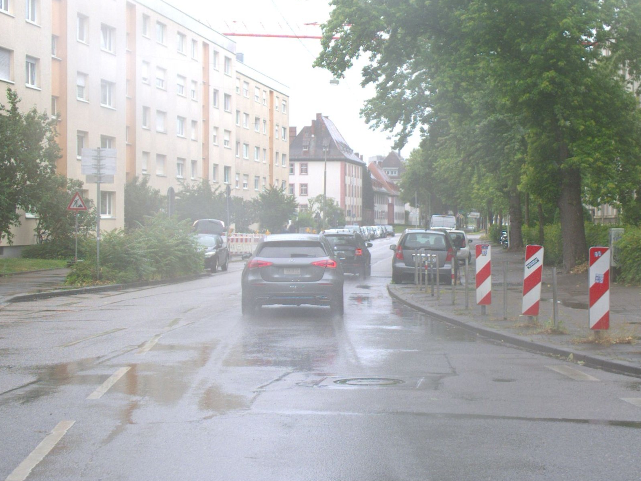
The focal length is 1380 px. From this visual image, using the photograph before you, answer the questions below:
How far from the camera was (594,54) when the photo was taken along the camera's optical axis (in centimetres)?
4070

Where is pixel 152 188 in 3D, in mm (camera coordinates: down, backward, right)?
(-2838, -76208, -9291)

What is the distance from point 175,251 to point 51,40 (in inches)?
758

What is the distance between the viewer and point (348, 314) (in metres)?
23.1

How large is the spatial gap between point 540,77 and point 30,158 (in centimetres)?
1884

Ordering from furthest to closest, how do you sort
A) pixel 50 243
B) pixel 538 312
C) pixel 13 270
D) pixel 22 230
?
pixel 50 243
pixel 22 230
pixel 13 270
pixel 538 312

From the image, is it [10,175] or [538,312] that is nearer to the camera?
[538,312]

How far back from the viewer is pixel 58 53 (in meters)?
60.7

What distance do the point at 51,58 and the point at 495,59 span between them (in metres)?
26.7

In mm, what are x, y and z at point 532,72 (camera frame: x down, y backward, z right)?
(-4753, -39406, 6054)

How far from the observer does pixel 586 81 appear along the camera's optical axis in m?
39.4

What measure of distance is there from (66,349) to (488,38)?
1028 inches

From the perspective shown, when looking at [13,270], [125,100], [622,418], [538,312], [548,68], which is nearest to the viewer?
[622,418]

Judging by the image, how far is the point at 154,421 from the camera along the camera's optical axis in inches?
413

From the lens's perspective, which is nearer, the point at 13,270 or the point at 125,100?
the point at 13,270

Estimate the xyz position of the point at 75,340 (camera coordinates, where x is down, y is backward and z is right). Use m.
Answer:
(1.35, -18.71, -3.32)

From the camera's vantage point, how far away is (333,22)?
44.8 meters

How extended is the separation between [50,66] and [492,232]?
43277 millimetres

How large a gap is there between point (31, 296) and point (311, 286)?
39.9 feet

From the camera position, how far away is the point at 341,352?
23.1m

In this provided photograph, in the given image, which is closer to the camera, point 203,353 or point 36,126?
point 203,353

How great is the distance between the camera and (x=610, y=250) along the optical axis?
16.7 metres

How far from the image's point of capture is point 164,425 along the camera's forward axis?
10393 millimetres
